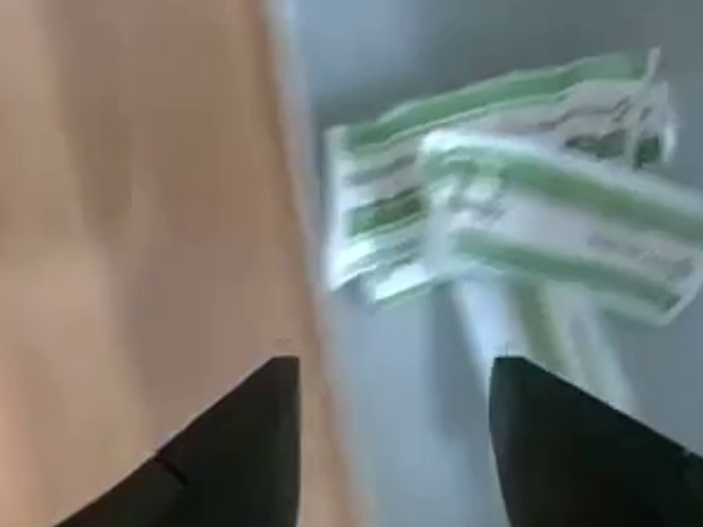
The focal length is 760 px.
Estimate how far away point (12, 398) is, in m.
0.18
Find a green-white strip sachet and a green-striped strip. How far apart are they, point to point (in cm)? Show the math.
Green-white strip sachet: at (551, 217), depth ≈ 18.4 cm
Green-striped strip: at (499, 255), depth ≈ 18.6 cm
Difference in the image plane ≈ 1.5 cm
Depth difference = 18.6 - 18.4 = 0.2 cm
Straight-line distance = √(difference in the image plane² + depth difference²) = √(1.5² + 0.2²) = 1.5 cm
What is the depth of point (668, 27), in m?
0.18
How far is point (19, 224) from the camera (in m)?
0.17
